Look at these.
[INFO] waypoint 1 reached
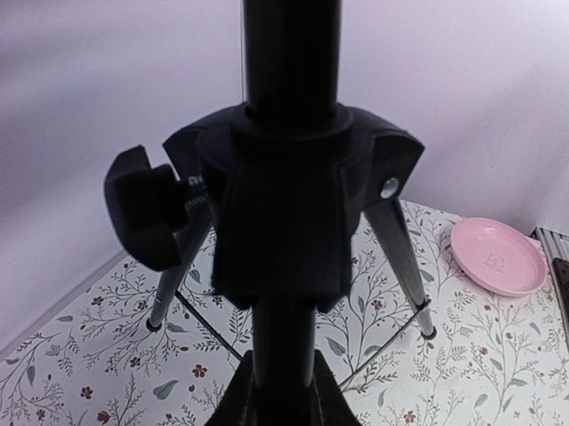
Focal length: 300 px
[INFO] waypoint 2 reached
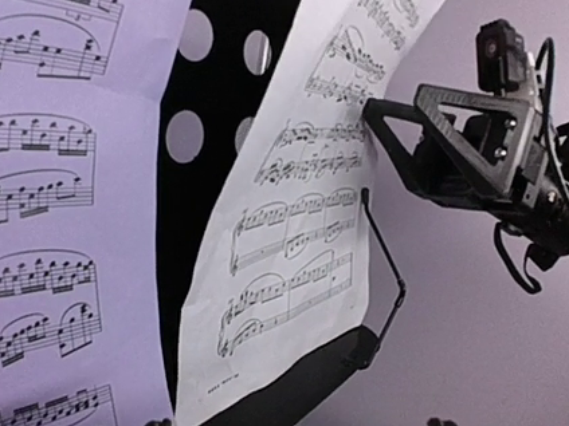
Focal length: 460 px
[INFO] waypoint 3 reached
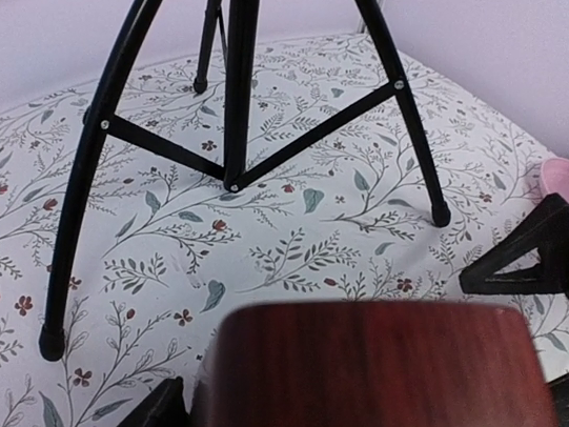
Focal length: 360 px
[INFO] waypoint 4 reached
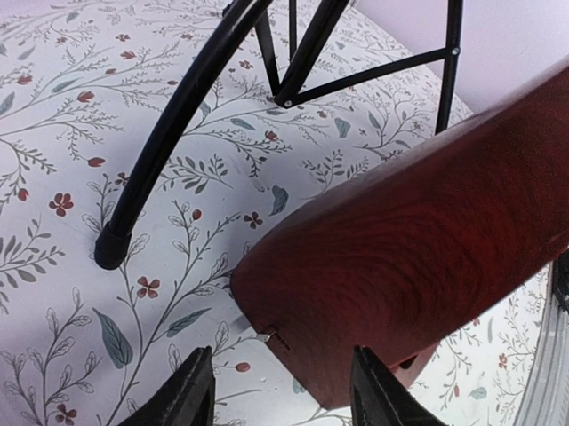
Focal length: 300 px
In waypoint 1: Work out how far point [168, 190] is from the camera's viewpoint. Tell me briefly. Somewhere near 0.055 m.
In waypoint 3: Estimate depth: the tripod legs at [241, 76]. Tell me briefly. It's about 0.231 m away.
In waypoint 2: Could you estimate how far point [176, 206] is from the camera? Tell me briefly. I'd say 0.185 m.
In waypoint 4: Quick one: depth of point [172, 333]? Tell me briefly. 0.148 m.
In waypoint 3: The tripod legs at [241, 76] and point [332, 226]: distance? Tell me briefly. Straight line: 0.149 m.
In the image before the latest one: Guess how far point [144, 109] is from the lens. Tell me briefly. Approximately 0.404 m.
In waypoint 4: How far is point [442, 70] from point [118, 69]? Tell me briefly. Just about 0.667 m.
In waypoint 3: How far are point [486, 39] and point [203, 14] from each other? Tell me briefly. I get 0.511 m.
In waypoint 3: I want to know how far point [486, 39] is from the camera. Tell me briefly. It's 0.546 m away.
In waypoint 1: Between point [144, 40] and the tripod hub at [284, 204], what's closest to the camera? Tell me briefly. The tripod hub at [284, 204] is closest.
